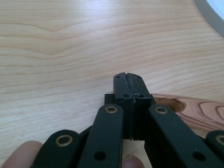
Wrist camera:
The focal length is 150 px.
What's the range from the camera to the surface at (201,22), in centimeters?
17.7 centimeters
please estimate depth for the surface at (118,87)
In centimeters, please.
8.7 centimeters
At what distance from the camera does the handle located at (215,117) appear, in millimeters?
92 millimeters
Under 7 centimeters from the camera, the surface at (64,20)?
no
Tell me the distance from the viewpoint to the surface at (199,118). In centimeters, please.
9.1 centimeters
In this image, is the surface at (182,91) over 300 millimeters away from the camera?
no
